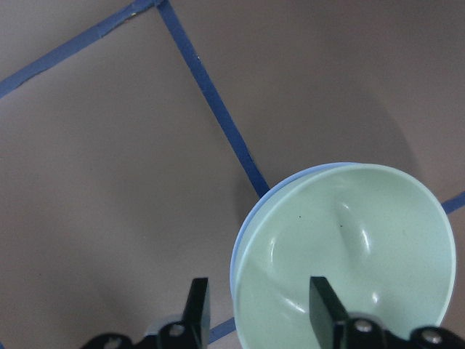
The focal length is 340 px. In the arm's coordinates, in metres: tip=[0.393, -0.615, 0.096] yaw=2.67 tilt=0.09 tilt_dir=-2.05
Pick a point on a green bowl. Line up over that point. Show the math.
Green bowl: at (362, 225)
Going straight down, the gripper lands at: (252, 260)
Error right in the picture ~ 0.079 m
Error up in the picture ~ 0.018 m
Picture right, in the arm's axes = (cos(yaw), sin(yaw)) = (cos(2.67), sin(2.67)) = (-0.891, 0.454)
Picture up, in the arm's axes = (-sin(yaw), cos(yaw)) = (-0.454, -0.891)
Move = error right * picture right + error up * picture up = 0.079 * (-0.891, 0.454) + 0.018 * (-0.454, -0.891) = (-0.079, 0.020) m
Target = tip + move = (0.393, -0.615) + (-0.079, 0.020) = (0.314, -0.595) m
Distance to move = sqrt((-0.079)**2 + 0.020**2) = 0.081 m
Already lined up (within 0.02 m)? 0.081 >= 0.02, so no
